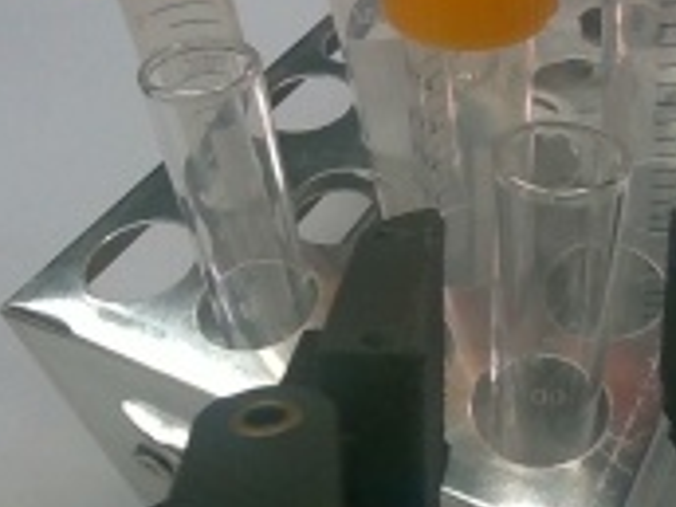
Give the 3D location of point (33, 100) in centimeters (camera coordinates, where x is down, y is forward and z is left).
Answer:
(-5.4, 32.8, 10.5)

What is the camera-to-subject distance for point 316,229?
0.145 m

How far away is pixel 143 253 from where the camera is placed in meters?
0.150

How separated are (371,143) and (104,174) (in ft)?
0.517

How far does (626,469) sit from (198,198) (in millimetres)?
68

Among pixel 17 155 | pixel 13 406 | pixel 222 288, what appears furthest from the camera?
pixel 17 155

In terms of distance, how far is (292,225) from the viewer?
5.13 inches

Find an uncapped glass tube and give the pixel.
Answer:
[556,292]

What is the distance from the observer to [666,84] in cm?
11.3

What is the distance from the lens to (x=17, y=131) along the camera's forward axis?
1.032 feet

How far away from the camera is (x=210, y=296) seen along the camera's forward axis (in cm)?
13.7

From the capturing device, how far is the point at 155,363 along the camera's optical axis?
5.23 inches

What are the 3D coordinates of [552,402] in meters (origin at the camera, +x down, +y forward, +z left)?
(0.020, 0.109, -0.028)

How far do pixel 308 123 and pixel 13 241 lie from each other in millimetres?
141

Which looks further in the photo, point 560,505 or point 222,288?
point 222,288

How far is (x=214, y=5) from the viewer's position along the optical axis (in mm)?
135

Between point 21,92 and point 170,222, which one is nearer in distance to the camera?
point 170,222
